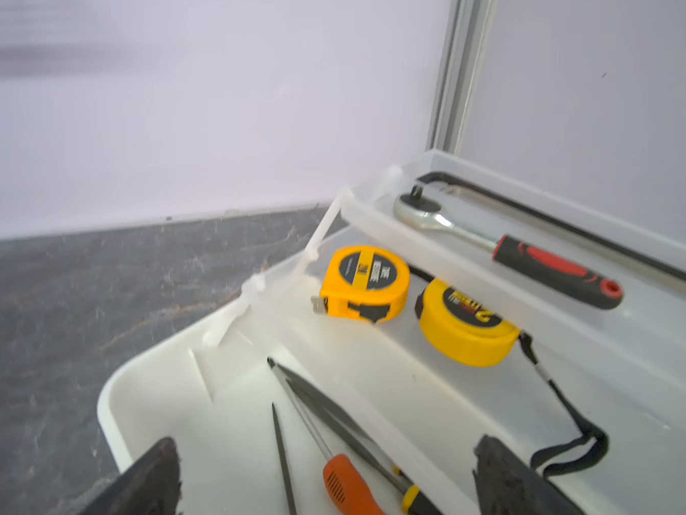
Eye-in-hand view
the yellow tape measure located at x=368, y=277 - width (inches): 2.2
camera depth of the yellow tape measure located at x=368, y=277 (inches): 9.3
